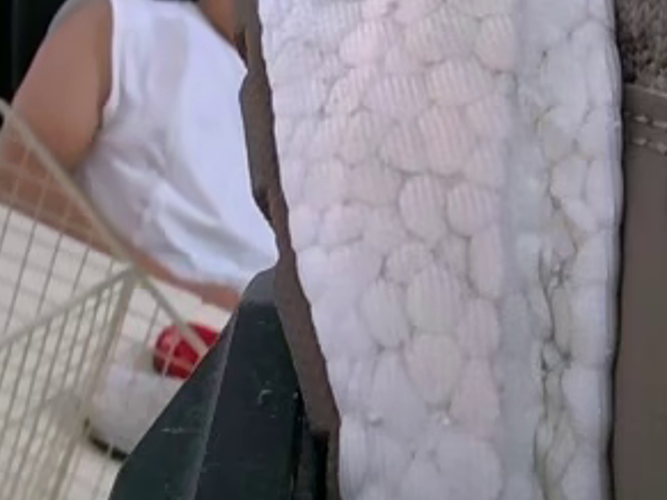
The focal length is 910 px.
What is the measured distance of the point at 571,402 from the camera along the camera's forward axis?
2.36 inches

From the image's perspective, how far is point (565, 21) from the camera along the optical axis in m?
0.063

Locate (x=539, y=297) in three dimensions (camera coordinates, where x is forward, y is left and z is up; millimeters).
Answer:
(60, -14, -3)

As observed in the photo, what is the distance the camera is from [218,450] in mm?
64

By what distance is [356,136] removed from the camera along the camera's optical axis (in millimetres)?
64

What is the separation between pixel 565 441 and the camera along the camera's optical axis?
2.35 inches

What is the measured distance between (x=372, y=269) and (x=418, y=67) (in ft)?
0.048

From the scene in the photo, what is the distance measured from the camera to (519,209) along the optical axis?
0.061 m

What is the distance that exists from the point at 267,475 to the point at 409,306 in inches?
0.58

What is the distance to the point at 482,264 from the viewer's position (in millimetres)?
60

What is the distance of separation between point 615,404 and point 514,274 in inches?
0.44

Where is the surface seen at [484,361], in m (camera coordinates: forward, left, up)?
(0.060, -0.010, -0.007)

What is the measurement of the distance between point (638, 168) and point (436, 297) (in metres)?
0.017

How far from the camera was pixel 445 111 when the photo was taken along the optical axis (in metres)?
0.062

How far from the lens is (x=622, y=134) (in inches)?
2.46

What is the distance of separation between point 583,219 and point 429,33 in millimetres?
17

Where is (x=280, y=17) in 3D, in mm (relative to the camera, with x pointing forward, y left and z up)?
(69, 4, 18)

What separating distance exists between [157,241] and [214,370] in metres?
0.996
